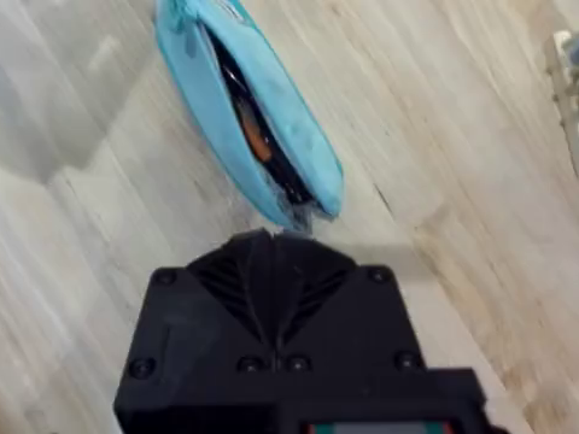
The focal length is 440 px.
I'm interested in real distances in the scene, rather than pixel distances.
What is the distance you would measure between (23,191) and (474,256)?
401 mm

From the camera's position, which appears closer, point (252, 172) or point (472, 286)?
point (252, 172)

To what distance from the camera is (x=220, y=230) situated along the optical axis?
15.16 inches

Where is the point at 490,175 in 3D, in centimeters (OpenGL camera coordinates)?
(17.7, 3.7, -39.7)

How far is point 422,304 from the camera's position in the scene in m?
0.389

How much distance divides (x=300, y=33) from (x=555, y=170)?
0.257m

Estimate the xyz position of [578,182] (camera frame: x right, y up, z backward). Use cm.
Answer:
(25.4, 3.1, -40.0)

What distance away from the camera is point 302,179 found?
313mm

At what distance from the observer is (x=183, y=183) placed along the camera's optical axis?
386 millimetres

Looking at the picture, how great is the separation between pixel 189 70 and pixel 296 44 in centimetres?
11.0

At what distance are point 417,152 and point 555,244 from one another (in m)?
0.144

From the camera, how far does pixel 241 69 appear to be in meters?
0.292

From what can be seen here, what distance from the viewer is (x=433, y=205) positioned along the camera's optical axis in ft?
1.291

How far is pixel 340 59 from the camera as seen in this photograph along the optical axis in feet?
1.302

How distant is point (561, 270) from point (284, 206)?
0.831 feet

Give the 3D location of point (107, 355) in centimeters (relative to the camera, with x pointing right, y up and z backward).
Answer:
(-15.8, -12.0, -37.7)

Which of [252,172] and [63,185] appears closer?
[252,172]

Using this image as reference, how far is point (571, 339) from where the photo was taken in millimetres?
393

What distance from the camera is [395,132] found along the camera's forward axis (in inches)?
15.57

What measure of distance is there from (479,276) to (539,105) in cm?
16.3

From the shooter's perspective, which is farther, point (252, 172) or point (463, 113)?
point (463, 113)
